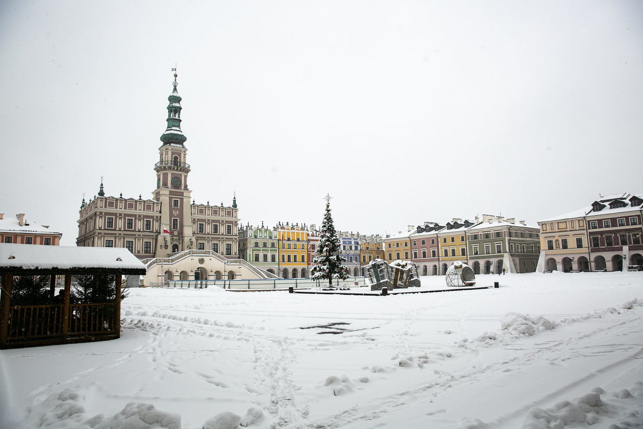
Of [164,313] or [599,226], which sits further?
[599,226]

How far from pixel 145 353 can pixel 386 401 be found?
5347 mm

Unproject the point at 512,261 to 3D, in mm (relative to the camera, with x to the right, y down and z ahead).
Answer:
(30454, 7542, 63875)

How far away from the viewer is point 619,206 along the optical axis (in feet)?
173

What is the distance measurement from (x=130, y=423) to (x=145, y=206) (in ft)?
196

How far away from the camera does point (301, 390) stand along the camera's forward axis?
5480mm

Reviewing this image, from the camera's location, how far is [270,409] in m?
4.81

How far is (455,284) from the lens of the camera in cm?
3172

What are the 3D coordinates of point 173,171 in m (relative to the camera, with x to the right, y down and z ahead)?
(-22.65, -6.61, 61.28)

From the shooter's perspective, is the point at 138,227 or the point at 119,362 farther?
the point at 138,227

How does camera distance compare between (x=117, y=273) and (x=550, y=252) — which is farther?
(x=550, y=252)

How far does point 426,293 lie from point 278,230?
174 feet

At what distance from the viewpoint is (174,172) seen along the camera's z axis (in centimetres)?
6138

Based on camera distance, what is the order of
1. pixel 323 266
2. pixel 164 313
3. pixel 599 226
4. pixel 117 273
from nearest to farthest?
pixel 117 273, pixel 164 313, pixel 323 266, pixel 599 226

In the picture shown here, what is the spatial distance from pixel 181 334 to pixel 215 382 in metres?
4.98

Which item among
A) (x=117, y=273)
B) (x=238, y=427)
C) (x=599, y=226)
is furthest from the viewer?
(x=599, y=226)

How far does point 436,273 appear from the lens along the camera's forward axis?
74.7m

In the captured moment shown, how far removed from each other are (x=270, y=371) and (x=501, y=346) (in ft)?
15.3

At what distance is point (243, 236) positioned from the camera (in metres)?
73.4

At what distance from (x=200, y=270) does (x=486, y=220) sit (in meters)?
48.6

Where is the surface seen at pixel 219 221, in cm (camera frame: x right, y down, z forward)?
(-1657, 112, 6506)

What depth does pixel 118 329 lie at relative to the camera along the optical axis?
400 inches

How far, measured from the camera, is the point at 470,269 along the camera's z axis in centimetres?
3131
